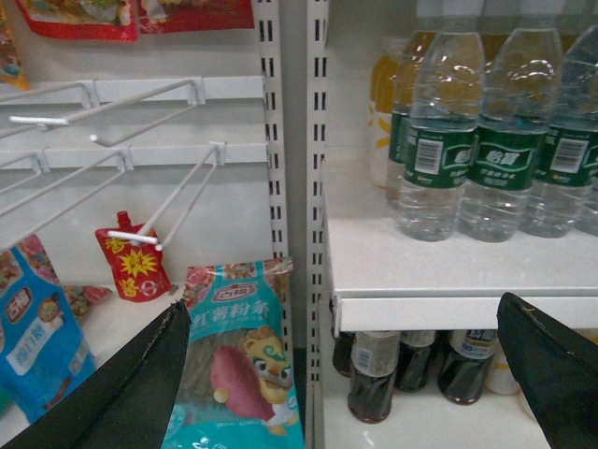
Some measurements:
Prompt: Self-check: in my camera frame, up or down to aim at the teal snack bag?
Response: Down

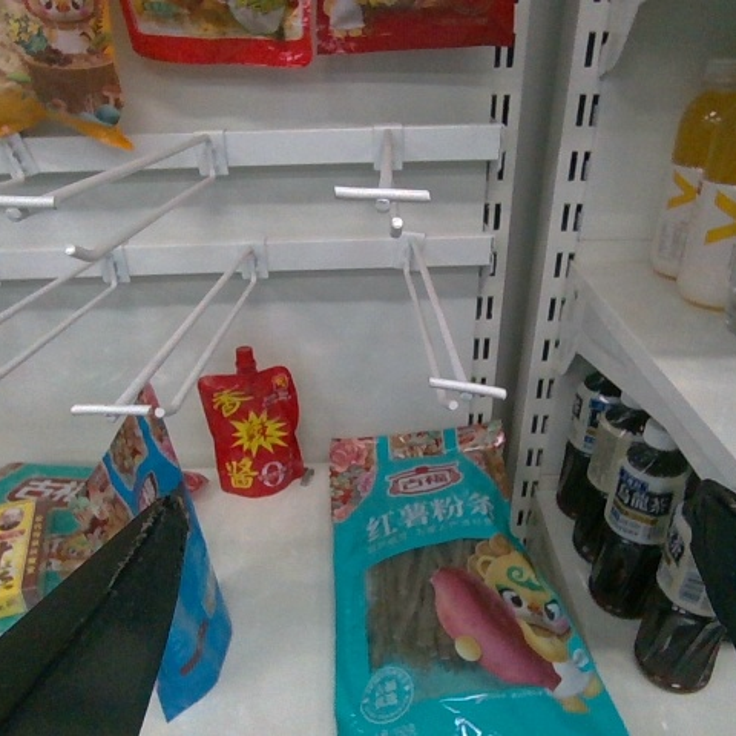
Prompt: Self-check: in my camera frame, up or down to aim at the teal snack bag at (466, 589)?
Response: Down

